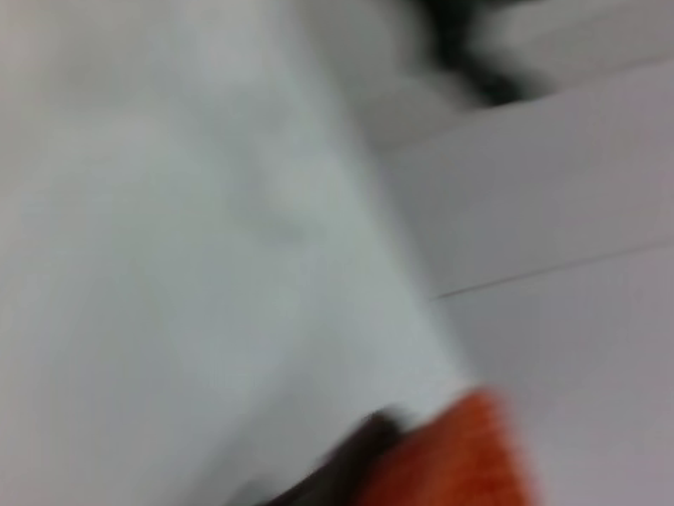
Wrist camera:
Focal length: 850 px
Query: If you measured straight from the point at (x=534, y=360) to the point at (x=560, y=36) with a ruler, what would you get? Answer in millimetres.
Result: About 287 mm apart.
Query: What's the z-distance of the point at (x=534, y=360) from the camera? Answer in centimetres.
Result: I'd estimate 79.2 cm.
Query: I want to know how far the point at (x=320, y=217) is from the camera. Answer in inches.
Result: 23.9 in, roughly.
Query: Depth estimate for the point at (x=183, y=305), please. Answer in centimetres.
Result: The depth is 44.2 cm.
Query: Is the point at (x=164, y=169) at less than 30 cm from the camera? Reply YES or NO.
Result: NO.
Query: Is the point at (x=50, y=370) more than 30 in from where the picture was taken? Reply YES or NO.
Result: NO.
